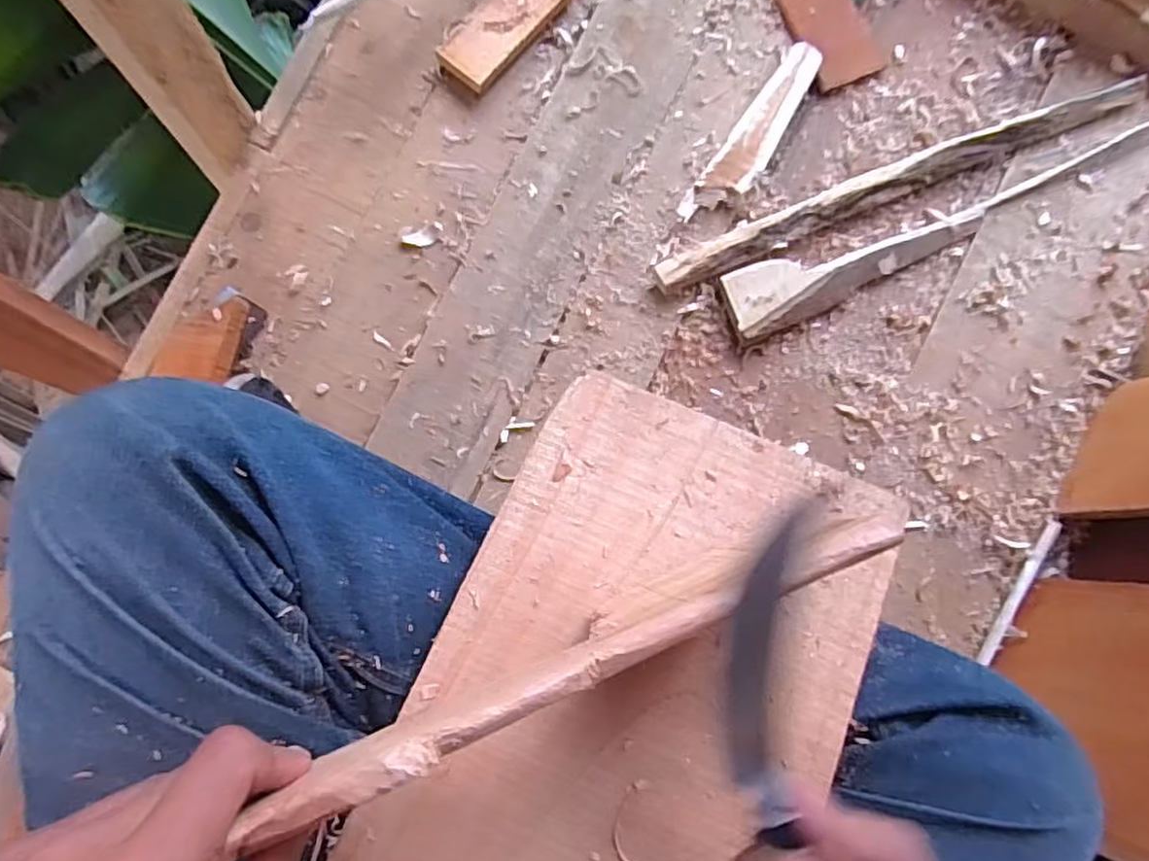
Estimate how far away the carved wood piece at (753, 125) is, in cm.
52.6
